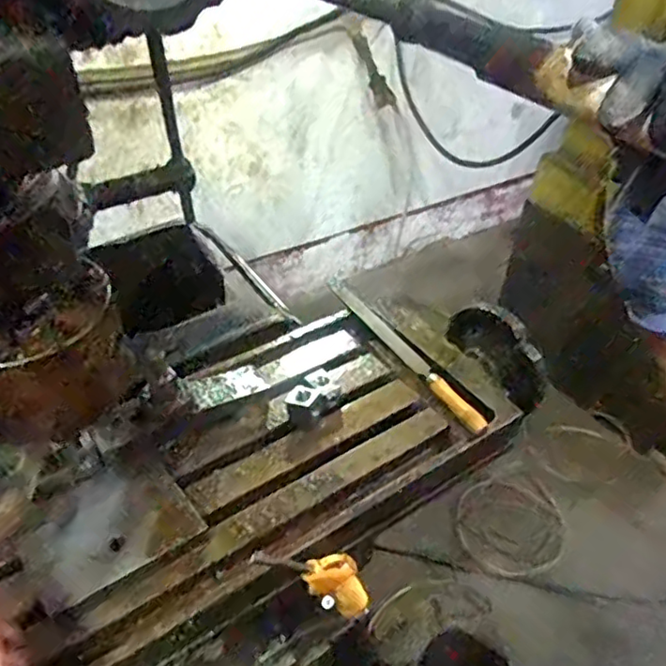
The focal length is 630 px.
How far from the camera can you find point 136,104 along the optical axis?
159.8cm

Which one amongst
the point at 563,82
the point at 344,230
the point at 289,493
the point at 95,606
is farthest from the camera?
the point at 344,230

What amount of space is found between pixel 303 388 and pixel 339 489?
10.4 centimetres

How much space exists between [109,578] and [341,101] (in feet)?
5.449

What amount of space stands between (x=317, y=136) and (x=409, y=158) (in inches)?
12.97

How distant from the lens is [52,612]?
0.451 meters

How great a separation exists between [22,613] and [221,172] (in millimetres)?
1629

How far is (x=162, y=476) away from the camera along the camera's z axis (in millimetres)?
540

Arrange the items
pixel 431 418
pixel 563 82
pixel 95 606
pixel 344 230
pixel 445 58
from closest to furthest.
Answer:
pixel 563 82, pixel 95 606, pixel 431 418, pixel 445 58, pixel 344 230

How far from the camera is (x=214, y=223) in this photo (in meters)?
2.015

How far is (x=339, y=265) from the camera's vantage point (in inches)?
91.93

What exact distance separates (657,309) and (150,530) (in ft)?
1.328

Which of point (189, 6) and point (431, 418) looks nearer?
point (189, 6)

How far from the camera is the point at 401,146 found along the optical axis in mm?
2057

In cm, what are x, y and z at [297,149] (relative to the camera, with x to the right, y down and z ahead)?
(-10.0, -52.8, 196.6)

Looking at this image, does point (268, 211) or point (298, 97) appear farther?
point (268, 211)

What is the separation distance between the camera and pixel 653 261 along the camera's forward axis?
28.6 cm

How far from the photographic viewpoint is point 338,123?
1948 mm

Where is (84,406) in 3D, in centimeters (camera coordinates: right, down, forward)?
(-20.7, 6.5, 53.4)

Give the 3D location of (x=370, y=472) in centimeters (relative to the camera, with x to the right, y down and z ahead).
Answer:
(3.6, 13.4, 58.2)

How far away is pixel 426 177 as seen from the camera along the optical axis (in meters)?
2.363

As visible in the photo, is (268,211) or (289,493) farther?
(268,211)

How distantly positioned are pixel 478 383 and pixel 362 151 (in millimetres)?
1478
